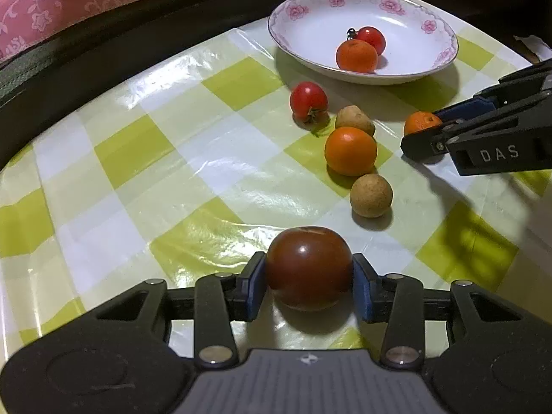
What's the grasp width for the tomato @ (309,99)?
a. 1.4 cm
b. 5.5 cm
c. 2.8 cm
c. 2.8 cm
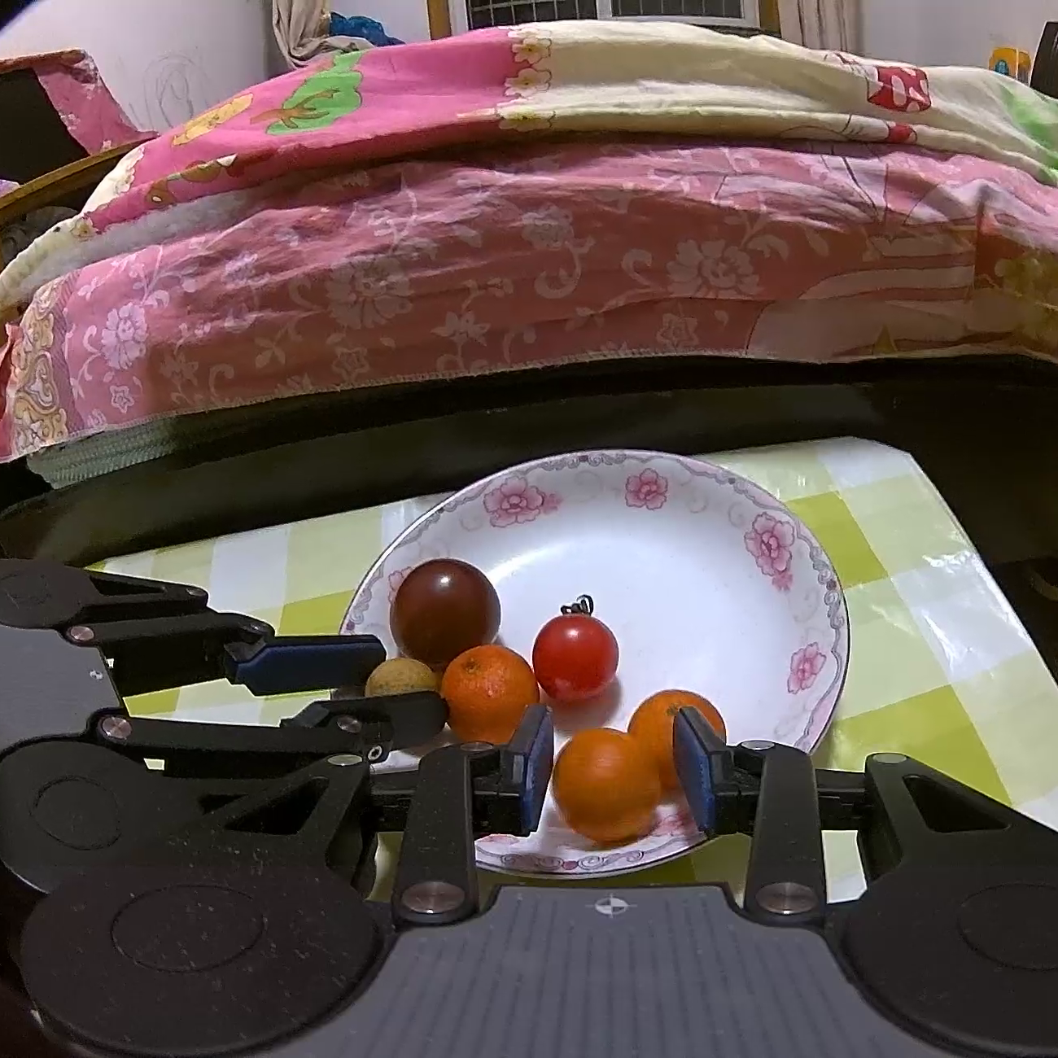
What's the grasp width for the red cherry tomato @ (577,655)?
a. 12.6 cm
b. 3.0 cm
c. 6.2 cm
b. 3.0 cm
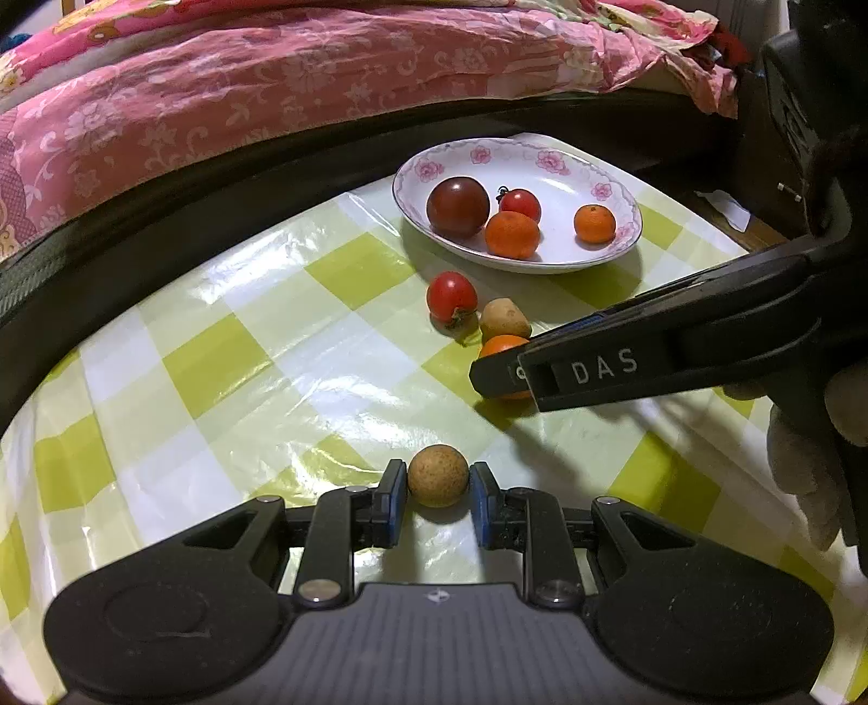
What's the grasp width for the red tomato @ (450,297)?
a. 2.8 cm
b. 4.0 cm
a. 2.8 cm
